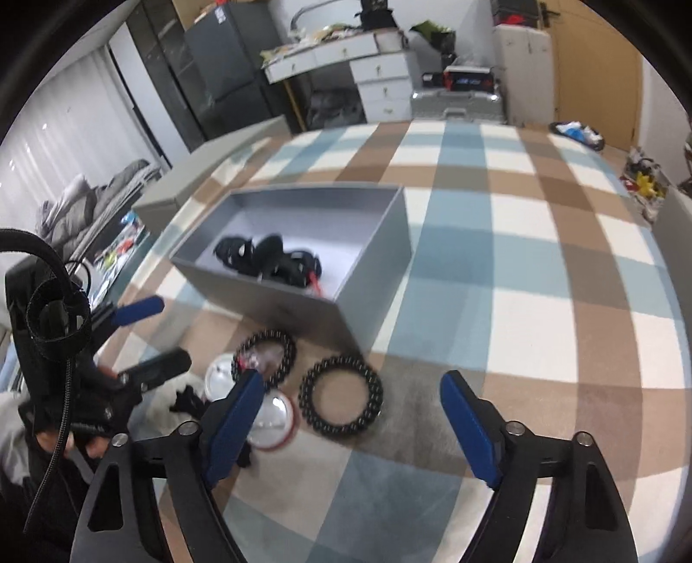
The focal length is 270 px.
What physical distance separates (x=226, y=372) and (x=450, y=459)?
166 mm

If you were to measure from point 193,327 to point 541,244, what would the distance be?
0.33 m

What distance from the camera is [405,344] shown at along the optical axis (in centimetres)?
16.6

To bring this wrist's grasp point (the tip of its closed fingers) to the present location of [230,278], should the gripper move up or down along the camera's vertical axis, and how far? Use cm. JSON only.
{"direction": "up", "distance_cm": 5.1}

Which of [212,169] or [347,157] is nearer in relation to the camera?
[347,157]

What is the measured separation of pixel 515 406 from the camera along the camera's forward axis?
0.12m

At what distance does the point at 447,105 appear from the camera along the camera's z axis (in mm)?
988

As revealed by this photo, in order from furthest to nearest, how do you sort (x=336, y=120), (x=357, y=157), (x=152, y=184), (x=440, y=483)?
(x=336, y=120) > (x=152, y=184) > (x=357, y=157) > (x=440, y=483)

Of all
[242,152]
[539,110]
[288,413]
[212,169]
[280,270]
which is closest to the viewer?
[288,413]

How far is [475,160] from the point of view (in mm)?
284

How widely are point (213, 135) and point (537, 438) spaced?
9.270 feet

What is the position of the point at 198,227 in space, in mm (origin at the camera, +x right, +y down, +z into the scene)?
(-147, -70, 216)

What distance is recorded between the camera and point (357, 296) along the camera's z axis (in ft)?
0.44

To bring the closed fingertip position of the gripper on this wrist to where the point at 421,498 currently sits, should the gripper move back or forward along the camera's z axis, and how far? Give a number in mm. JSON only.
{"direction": "back", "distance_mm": 20}

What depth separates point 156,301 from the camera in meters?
0.21

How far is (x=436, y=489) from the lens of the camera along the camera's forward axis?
0.361 feet

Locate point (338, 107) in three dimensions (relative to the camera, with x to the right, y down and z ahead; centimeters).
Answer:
(-10.8, -141.1, 157.5)

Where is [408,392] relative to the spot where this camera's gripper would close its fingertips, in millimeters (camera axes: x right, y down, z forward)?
(31, 17, 19)

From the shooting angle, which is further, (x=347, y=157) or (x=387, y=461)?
(x=347, y=157)

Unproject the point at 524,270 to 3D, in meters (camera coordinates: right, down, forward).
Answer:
(0.131, -0.023, 0.174)

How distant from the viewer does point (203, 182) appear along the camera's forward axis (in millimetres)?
420

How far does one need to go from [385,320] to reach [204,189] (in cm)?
44.8

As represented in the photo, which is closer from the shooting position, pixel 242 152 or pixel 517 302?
pixel 517 302

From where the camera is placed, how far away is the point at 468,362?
148mm

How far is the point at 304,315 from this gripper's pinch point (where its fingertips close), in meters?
0.04

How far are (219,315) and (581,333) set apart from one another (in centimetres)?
29.8
